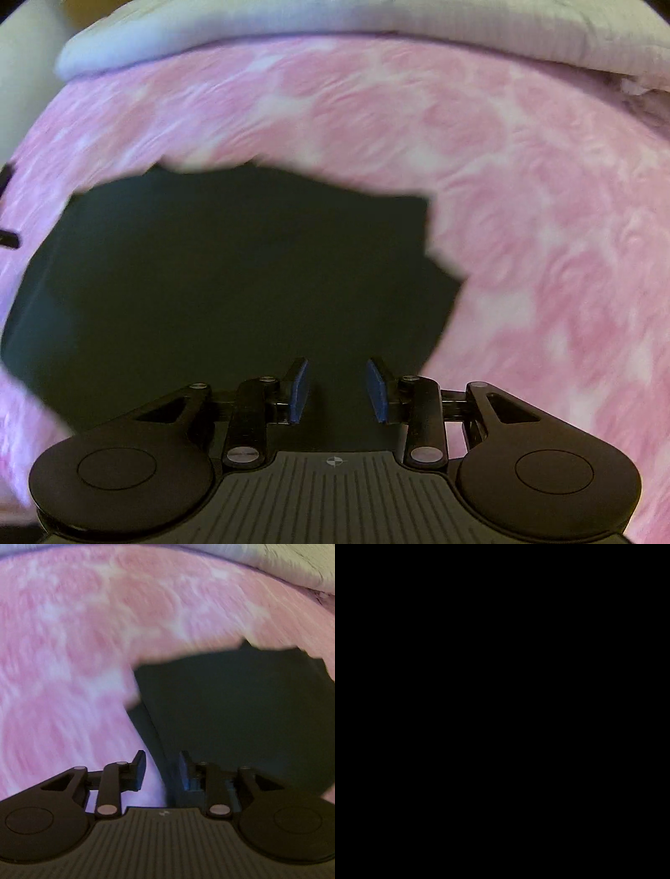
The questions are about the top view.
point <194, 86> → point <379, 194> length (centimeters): 35.5
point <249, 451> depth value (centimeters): 6.0
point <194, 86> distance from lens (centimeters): 37.2
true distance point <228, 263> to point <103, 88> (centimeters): 65.0
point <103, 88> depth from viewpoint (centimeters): 46.3
